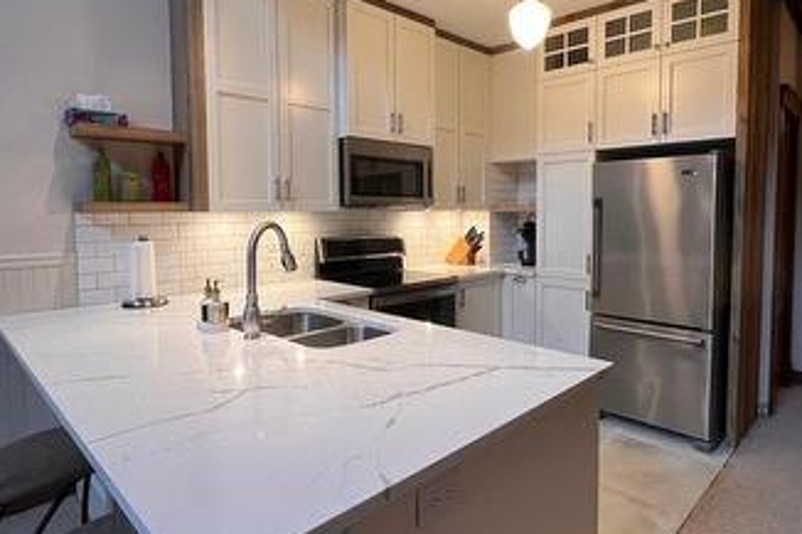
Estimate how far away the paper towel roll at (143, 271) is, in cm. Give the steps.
Endpoints: (140, 235), (145, 300)
Physical span ≈ 28.8 cm
Apparent span = sqrt((145 - 140)^2 + (300 - 235)^2) = 65 px
Focal length ≈ 540 px
Distance from the camera = focal length * physical span / apparent span = 540 * 28.8 / 65 = 239.3 cm
